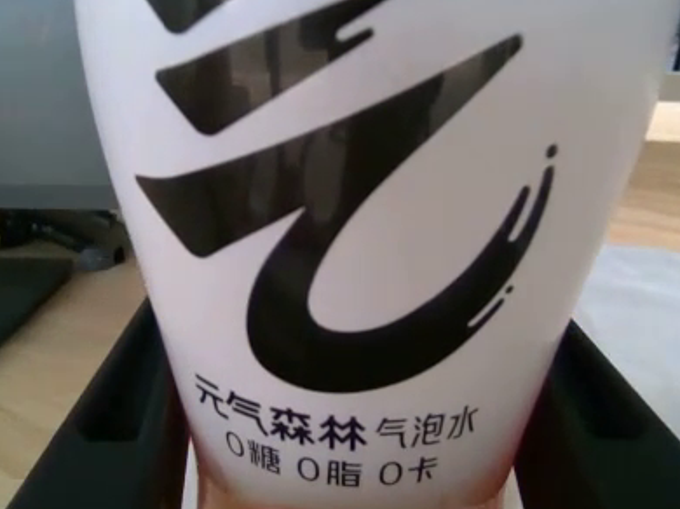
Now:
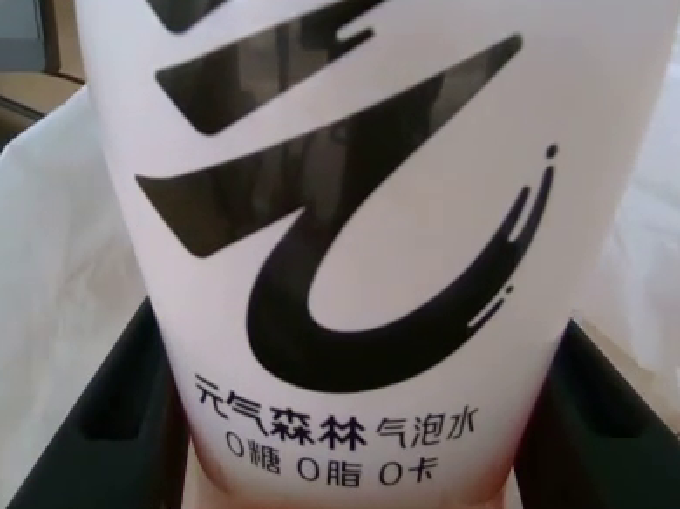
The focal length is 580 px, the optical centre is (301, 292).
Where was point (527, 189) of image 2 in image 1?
on the gripper
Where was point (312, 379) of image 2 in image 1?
on the gripper
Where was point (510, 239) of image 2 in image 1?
on the gripper
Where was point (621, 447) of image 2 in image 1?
on the gripper
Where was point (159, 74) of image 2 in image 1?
on the gripper
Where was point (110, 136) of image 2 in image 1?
on the gripper
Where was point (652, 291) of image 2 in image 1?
hidden
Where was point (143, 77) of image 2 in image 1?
on the gripper
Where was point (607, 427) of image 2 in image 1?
on the gripper
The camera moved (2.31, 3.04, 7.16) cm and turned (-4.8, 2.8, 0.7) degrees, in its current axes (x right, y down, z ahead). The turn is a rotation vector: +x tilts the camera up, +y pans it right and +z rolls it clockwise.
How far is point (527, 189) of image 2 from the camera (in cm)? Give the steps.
In image 1: it moves with the camera, so can't triangulate
Depth ~ 5.8 cm
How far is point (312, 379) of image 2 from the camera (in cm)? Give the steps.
In image 1: it moves with the camera, so can't triangulate
Depth ~ 7.0 cm
